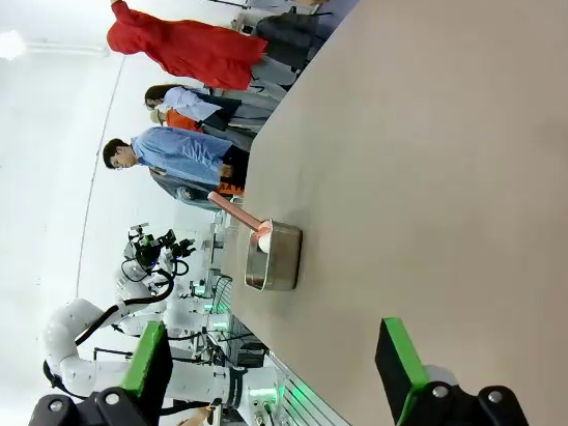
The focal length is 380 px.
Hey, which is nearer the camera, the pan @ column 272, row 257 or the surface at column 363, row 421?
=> the surface at column 363, row 421
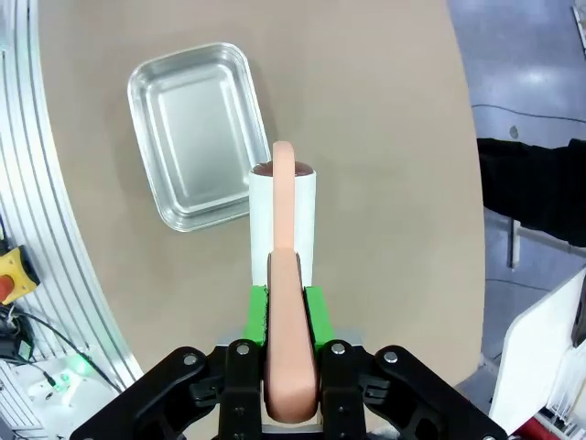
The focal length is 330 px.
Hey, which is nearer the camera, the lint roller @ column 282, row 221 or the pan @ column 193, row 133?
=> the lint roller
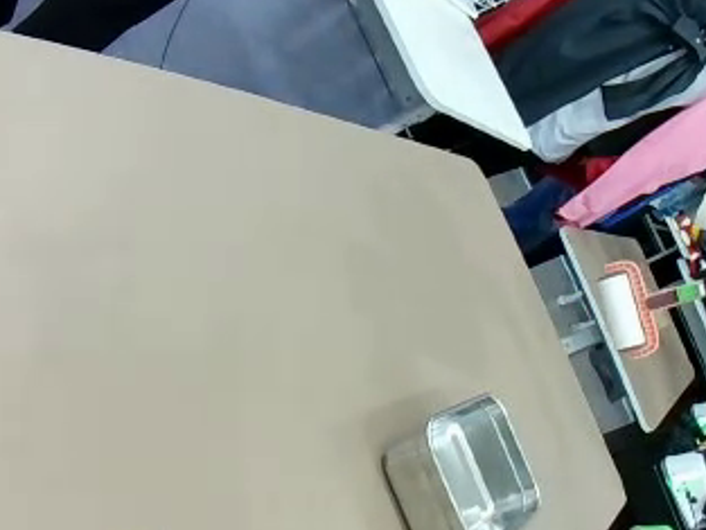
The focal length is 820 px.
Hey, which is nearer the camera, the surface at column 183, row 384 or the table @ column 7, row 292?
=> the table @ column 7, row 292
